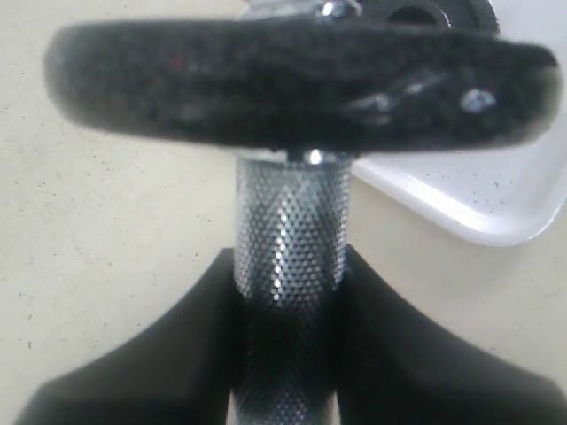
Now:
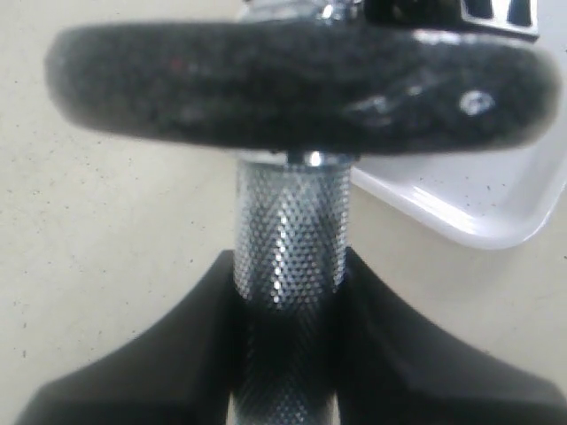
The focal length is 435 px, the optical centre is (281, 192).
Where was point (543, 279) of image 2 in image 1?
[550, 277]
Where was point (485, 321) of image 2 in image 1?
[490, 319]
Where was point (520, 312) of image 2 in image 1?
[526, 309]
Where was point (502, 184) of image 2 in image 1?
[510, 181]
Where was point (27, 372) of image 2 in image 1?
[33, 363]
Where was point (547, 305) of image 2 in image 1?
[553, 303]
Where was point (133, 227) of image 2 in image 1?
[138, 220]
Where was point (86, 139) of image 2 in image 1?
[92, 132]
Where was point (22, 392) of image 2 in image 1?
[27, 383]
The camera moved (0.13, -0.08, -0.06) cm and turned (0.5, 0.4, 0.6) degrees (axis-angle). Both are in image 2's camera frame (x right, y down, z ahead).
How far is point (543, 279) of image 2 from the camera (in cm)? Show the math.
In image 1: (550, 277)
Lens distortion: small
With the camera's turn undone = (550, 277) rotated by (-0.5, -0.4, -0.6) degrees = (547, 278)
Parallax in x = 547 - 543 = 4 px, too small to triangulate
Depth by eye ≈ 20.3 cm
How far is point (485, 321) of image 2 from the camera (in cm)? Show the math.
In image 1: (490, 319)
Lens distortion: small
With the camera's turn undone = (490, 319) rotated by (-0.5, -0.4, -0.6) degrees = (488, 321)
Parallax in x = 488 - 485 = 3 px, too small to triangulate
Depth by eye ≈ 19.9 cm
